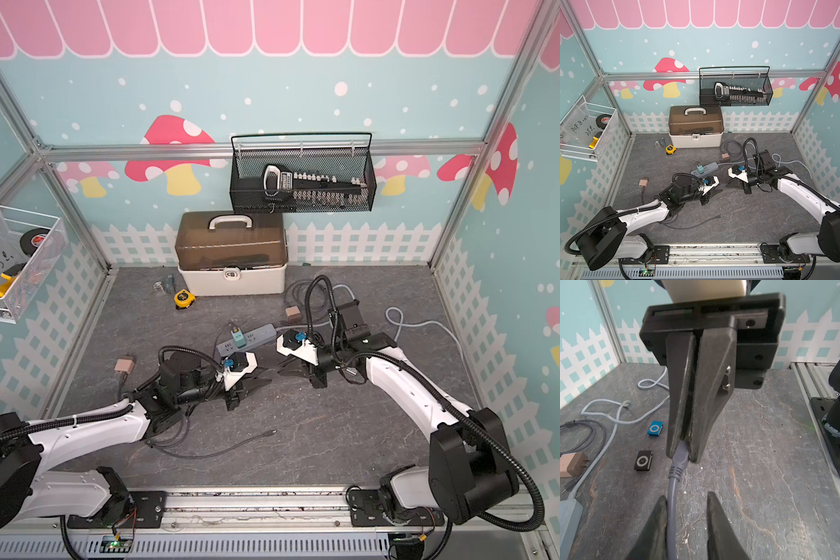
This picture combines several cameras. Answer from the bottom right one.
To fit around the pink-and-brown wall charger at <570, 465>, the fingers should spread 5.4 cm.
